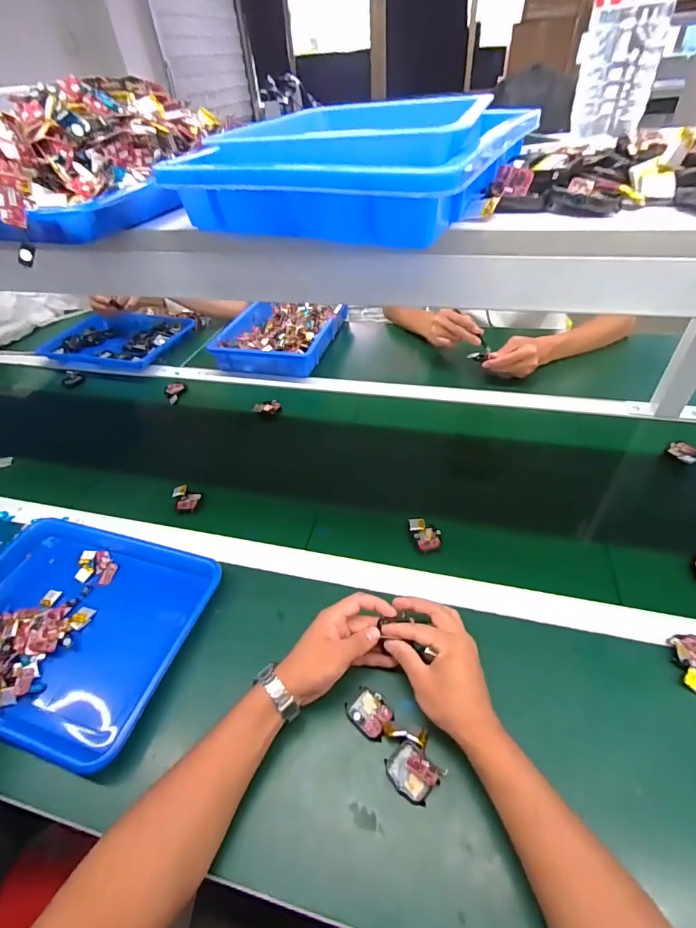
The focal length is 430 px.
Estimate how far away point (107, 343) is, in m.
1.05
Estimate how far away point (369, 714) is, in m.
0.45
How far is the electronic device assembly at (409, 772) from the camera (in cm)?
41.3
